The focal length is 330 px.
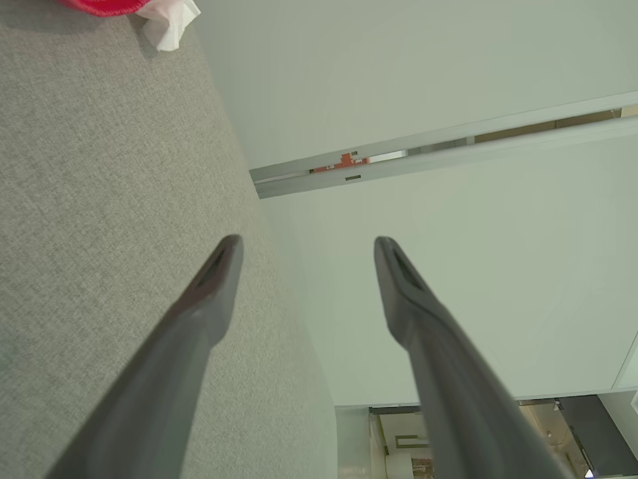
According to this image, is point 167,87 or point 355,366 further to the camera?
point 355,366

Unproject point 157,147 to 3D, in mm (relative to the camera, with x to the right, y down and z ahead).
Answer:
(-119, -68, 230)

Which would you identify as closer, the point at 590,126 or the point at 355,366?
the point at 590,126

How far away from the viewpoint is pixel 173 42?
231mm

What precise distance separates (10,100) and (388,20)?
2.018ft

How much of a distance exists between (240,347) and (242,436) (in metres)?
0.08

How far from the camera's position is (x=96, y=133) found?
0.18 m

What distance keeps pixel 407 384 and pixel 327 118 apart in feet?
3.10

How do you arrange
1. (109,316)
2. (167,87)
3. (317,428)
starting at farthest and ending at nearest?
(317,428)
(167,87)
(109,316)

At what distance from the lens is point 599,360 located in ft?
3.37

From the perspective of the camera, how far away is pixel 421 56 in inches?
23.84

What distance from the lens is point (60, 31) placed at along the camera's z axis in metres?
0.16

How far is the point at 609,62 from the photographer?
23.31 inches

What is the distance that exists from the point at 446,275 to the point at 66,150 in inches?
34.34

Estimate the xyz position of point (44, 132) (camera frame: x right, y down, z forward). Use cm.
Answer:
(-13.6, -5.3, 14.7)

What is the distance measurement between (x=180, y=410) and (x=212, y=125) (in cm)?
31.8

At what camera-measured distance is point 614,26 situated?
559 millimetres

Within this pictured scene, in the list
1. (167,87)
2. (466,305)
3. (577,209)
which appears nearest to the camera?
(167,87)

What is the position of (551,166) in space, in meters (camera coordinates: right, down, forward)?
(0.493, -0.155, 0.703)

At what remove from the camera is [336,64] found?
62.1cm

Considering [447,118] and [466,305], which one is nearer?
[447,118]

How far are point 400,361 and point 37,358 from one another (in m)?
1.09

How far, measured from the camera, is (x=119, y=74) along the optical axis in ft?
0.66
